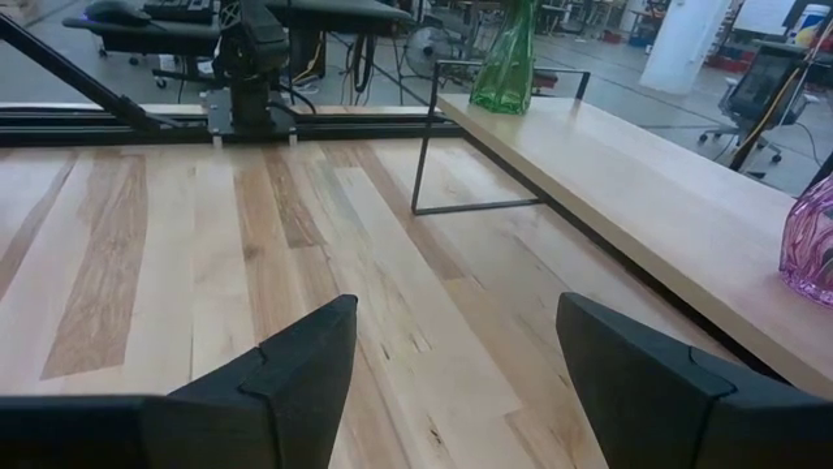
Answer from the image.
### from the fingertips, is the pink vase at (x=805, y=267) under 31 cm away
yes

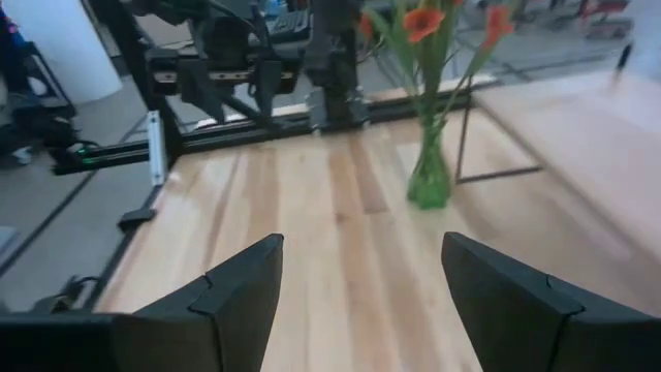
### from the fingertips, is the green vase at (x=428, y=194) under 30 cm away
no

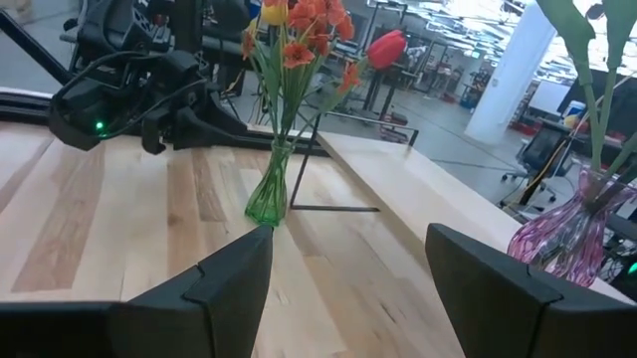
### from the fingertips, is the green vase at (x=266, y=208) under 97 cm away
yes

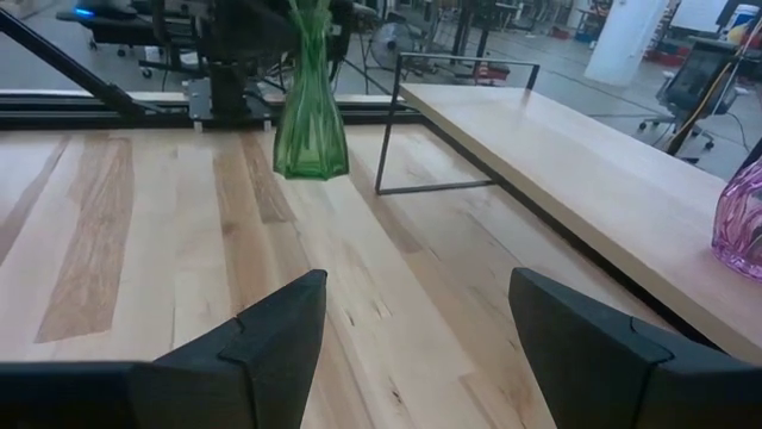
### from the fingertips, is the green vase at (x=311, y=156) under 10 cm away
no

